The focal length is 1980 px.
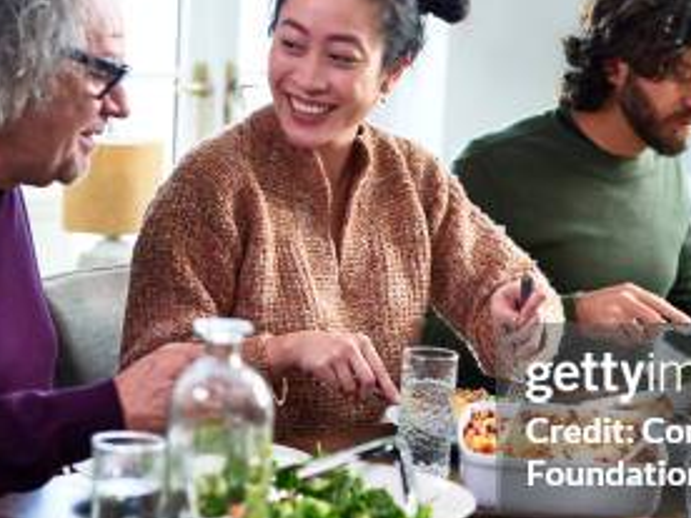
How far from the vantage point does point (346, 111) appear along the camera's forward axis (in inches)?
102

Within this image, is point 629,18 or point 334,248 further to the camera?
point 629,18

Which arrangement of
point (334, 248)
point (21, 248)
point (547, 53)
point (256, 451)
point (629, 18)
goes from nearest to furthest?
point (256, 451) → point (21, 248) → point (334, 248) → point (629, 18) → point (547, 53)

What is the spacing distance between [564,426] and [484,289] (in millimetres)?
740

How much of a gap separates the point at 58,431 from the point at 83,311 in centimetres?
75

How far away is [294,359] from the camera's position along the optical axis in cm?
227

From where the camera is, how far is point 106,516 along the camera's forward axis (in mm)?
1649

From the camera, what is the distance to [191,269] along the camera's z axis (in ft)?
8.00

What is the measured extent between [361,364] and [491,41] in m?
3.21

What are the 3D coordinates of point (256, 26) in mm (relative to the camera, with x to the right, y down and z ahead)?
(-227, -594, 5041)

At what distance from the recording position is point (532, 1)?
17.6 ft

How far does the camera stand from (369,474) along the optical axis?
205 centimetres

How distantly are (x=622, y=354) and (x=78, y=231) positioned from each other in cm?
179

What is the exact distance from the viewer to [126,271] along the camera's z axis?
8.97 ft

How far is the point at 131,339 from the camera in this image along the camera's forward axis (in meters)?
2.38

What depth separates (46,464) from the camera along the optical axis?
1.88 m

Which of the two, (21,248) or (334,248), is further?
(334,248)

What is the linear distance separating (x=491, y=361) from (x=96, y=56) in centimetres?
82

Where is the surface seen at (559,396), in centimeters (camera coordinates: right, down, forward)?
(27, 18, 251)

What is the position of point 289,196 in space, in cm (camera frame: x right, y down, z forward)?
(-7, -8, 257)

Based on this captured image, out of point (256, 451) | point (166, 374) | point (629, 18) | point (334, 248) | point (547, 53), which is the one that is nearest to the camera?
point (256, 451)

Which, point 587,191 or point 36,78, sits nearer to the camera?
point 36,78

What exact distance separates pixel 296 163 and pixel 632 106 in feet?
2.71
